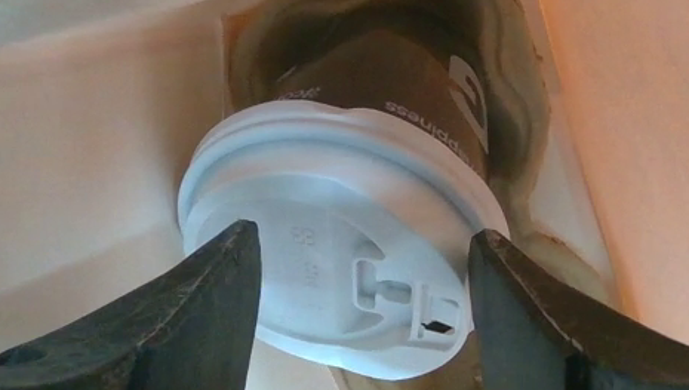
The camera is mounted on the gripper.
Input: Depth reading at the spot at (x=88, y=25)? Measure in cm. Spell it out.
Output: Twenty-two centimetres
Input: Where along the depth axis is the spot at (x=0, y=215), counting from the camera? Measure in cm. Spell it out.
Output: Twenty-one centimetres
Input: Can you estimate how far the spot at (x=375, y=147) is from the spot at (x=144, y=358)? Measure in cm. Spell it out.
Output: Eight centimetres
